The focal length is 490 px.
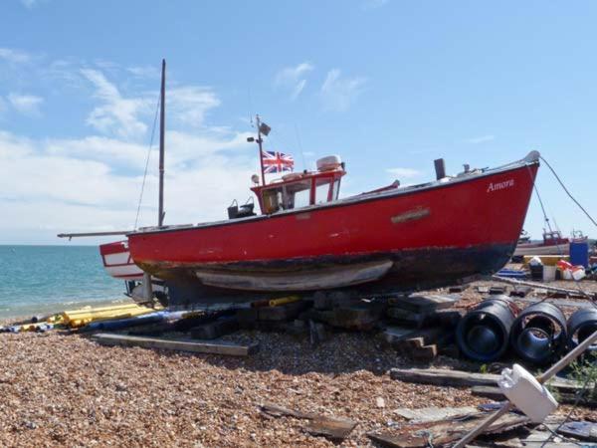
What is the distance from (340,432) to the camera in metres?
4.04

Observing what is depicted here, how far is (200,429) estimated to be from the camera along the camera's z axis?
4180 mm

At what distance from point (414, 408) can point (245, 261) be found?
4602mm

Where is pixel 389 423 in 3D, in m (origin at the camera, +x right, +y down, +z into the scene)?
(0.79, 1.74, 4.25)

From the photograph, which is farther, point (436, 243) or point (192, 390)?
point (436, 243)

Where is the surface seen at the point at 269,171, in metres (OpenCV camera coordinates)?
(-0.62, -1.10, 10.26)

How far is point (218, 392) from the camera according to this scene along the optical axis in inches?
205

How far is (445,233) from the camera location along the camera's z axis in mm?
7352

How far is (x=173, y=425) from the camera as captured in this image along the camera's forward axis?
4.26 metres

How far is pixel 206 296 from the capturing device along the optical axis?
10008mm

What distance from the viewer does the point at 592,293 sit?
37.9ft

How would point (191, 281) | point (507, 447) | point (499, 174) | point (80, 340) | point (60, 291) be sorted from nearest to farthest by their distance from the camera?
point (507, 447)
point (499, 174)
point (80, 340)
point (191, 281)
point (60, 291)

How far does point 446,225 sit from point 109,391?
505 centimetres

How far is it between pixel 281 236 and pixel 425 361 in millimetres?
3131

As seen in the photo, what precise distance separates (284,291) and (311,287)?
23.8 inches

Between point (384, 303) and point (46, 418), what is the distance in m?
5.03

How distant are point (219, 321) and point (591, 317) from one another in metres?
5.56

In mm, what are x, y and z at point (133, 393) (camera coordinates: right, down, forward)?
(-1755, 1808, 5203)

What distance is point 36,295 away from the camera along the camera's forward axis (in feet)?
92.8

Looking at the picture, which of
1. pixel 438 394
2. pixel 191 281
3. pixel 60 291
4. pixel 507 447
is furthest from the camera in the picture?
pixel 60 291

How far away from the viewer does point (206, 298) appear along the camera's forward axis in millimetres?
9984

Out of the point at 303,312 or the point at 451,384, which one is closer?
the point at 451,384

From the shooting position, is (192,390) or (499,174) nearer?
(192,390)
